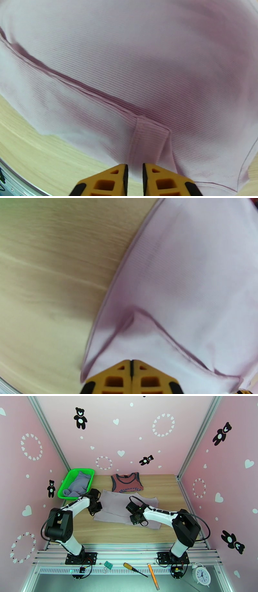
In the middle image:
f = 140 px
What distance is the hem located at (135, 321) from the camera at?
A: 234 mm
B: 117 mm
B

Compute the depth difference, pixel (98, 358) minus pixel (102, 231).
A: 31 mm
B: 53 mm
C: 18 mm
A

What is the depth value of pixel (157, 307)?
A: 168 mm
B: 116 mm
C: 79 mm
B

